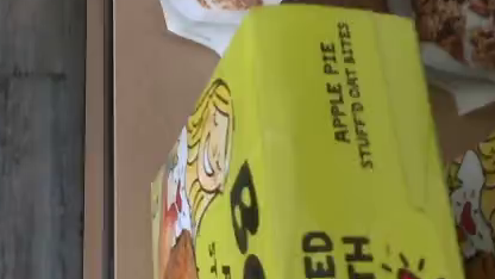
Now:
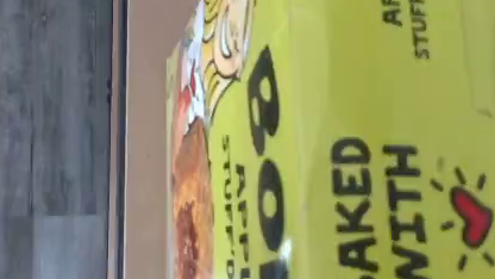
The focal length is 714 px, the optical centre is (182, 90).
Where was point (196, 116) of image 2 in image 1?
[183, 229]
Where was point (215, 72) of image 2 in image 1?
[200, 188]
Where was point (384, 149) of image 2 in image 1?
[343, 240]
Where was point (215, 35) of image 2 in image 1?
[199, 157]
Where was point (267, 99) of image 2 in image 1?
[247, 205]
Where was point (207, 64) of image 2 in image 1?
[192, 183]
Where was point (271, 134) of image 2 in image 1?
[253, 233]
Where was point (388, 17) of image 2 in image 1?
[339, 136]
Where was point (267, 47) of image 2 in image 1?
[246, 161]
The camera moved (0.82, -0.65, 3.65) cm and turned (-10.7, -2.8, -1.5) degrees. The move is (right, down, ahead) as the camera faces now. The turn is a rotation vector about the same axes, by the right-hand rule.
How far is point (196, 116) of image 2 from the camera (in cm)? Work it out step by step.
In image 1: (183, 229)
Lens distortion: small
With the camera's turn undone = (183, 229) rotated by (10.7, 2.8, 1.5) degrees = (216, 94)
Shift in y = 94 - 116 = -22 px
Pixels from centre = 94 - 90 = 4 px
Depth = (focal length * move down - pixels from centre * move ahead) / shift = (714 * (-0.65) - 4 * 3.65) / (-22) = (-464.1 - 14.6) / (-22) = -478.7 / (-22) = 21.8 cm
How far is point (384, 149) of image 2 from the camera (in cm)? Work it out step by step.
In image 1: (343, 240)
Lens distortion: small
With the camera's turn undone = (343, 240) rotated by (10.7, 2.8, 1.5) degrees = (374, 110)
Shift in y = 110 - 149 = -39 px
Pixels from centre = 110 - 90 = 20 px
Depth = (focal length * move down - pixels from centre * move ahead) / shift = (714 * (-0.65) - 20 * 3.65) / (-39) = (-464.1 - 73) / (-39) = -537.1 / (-39) = 13.8 cm
